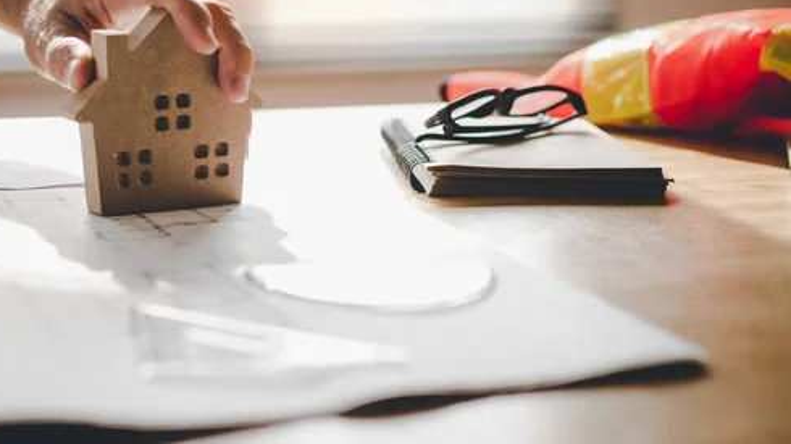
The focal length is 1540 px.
farther object (pixel (307, 326) | the eyeglasses): the eyeglasses
farther object (pixel (754, 100) | pixel (139, 78)): pixel (754, 100)
range to pixel (688, 87): 113.1 centimetres
dist pixel (688, 87) to the eyeglasses near (509, 115): 14.0 centimetres
